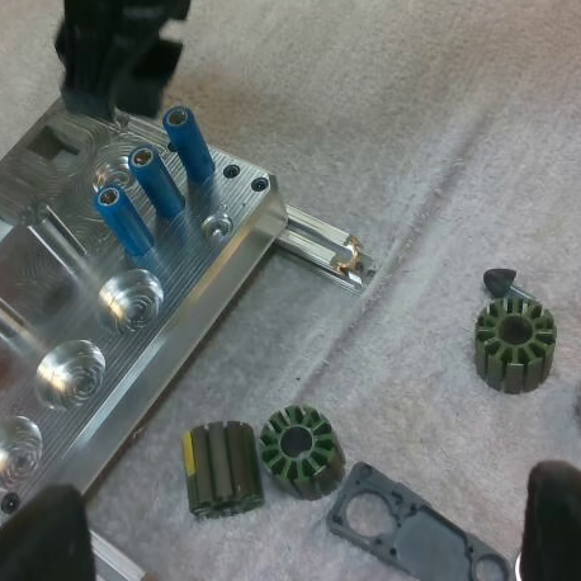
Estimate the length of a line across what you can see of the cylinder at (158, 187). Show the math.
Real size ≈ 4.4 cm
Opposite edges: (137, 149), (175, 216)
Size in the image = √((175 − 137)² + (216 − 149)²) = 77 px
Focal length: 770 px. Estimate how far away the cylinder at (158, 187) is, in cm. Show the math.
Distance from the camera = focal length × real size ÷ size in the image = 770 × 4.4 ÷ 77 = 44.0 cm
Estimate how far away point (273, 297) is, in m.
0.47
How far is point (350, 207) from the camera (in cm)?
48.8
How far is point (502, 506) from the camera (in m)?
0.38
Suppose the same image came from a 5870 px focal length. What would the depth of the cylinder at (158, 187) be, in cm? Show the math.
Distance from the camera = focal length × real size ÷ size in the image = 5870 × 4.4 ÷ 77 = 335.4 cm
